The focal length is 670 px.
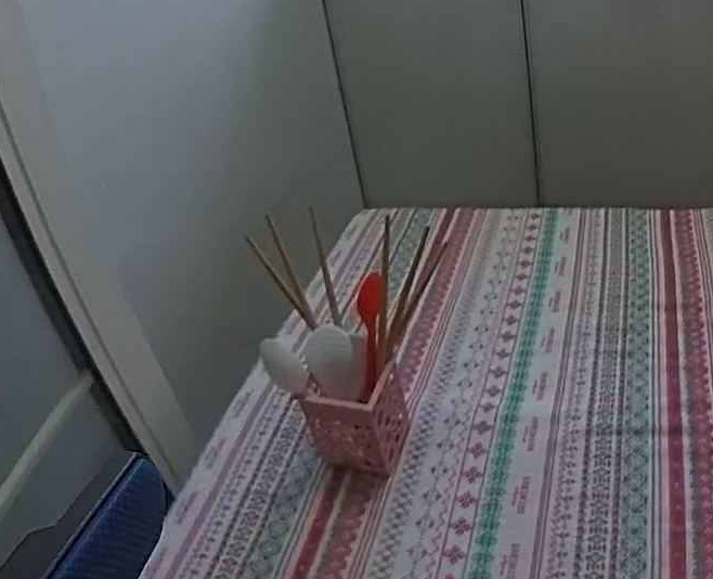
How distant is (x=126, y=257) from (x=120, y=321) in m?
0.209

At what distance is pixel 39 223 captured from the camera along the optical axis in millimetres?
544

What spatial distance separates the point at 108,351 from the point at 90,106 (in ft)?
1.041

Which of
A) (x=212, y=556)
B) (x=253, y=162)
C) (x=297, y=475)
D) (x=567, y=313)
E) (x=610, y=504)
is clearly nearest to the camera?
(x=610, y=504)

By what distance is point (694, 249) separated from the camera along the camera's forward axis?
2.610 ft

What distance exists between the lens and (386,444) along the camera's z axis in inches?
23.69

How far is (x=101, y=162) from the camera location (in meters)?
0.786

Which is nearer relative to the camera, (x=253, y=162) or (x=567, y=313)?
(x=567, y=313)

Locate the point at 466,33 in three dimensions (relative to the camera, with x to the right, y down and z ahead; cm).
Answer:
(20.7, -50.0, 122.4)

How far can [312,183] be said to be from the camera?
1311mm

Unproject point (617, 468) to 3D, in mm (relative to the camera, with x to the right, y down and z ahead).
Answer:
(234, 167, 562)

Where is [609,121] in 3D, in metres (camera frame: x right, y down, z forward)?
(0.497, -0.332, 1.227)

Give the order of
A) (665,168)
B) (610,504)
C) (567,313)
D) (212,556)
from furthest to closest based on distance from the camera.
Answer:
(665,168) > (567,313) > (212,556) > (610,504)

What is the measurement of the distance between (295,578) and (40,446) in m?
0.260

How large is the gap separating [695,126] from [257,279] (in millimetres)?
885

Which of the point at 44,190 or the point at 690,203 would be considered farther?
the point at 690,203

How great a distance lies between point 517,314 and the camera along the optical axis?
2.532 feet

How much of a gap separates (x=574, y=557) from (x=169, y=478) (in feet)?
1.494

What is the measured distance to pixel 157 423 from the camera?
0.715m

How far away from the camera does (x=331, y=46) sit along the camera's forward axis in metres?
1.339

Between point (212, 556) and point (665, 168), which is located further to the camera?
point (665, 168)

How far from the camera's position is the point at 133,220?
0.849 metres

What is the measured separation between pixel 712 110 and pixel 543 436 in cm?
87.3
